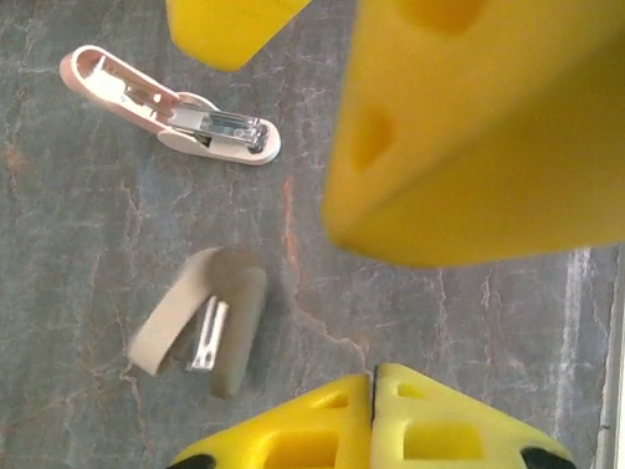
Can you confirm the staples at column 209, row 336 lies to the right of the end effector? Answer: no
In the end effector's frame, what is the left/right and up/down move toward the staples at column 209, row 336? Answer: left 0.076 metres, down 0.072 metres
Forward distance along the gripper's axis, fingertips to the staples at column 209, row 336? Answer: approx. 0.101 metres
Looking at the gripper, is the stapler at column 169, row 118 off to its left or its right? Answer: left
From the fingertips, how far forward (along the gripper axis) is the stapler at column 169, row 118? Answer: approx. 0.199 metres
